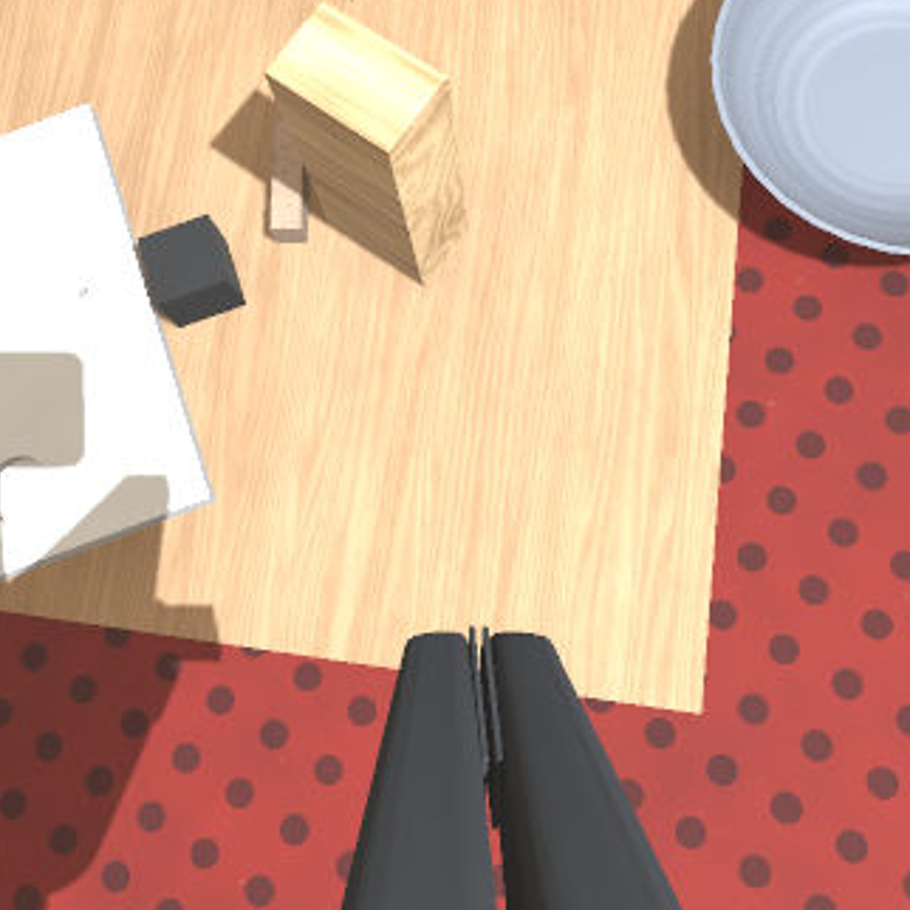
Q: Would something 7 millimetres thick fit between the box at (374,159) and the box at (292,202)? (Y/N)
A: Y.
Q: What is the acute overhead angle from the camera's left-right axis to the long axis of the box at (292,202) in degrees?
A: Around 90 deg.
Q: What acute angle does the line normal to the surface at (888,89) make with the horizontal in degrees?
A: Around 90 deg.
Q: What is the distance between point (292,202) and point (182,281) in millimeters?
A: Around 65 millimetres.
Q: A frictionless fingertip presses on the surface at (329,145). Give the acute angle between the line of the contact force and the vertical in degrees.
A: Around 90 deg.
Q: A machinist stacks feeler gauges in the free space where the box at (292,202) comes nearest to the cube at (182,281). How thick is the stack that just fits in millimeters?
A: Around 23 millimetres.
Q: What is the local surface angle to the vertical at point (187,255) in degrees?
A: Around 90 deg.
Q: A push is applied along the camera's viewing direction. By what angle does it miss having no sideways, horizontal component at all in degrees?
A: Around 12 deg.
